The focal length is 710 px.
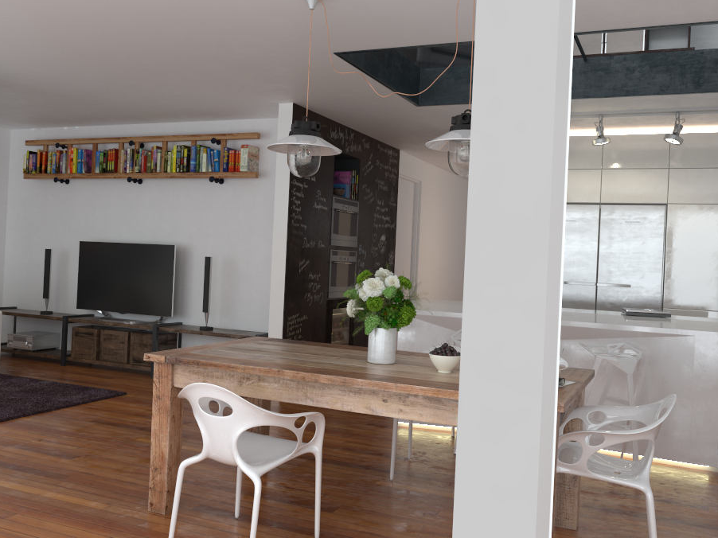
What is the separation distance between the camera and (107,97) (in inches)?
241

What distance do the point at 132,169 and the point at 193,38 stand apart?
10.4 ft

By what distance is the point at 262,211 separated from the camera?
670 cm

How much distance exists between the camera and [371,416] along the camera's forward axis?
18.0 ft

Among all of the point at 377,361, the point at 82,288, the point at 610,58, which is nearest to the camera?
the point at 377,361

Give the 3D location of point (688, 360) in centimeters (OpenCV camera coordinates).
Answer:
(203, 56, 431)

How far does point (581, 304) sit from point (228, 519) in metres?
4.20

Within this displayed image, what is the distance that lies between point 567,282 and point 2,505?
484cm

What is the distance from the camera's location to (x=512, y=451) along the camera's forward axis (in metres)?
0.72

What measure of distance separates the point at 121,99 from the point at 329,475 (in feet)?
12.8

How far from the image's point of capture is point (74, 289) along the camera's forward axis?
25.2ft

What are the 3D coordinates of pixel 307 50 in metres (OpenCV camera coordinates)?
(-0.32, -1.37, 4.41)

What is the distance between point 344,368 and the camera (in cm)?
310

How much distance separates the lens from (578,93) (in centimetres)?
525

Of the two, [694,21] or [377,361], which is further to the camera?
[694,21]

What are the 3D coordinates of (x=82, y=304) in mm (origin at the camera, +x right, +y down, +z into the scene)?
(-2853, 364, 7373)

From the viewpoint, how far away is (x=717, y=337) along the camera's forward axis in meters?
4.24

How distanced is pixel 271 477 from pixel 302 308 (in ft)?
8.17

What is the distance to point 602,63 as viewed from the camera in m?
5.18

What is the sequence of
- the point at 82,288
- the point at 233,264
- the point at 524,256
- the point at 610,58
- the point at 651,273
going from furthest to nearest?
the point at 82,288 > the point at 233,264 > the point at 651,273 > the point at 610,58 > the point at 524,256

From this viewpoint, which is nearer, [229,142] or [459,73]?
[459,73]

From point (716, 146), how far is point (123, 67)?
15.9ft

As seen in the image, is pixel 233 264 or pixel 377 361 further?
pixel 233 264
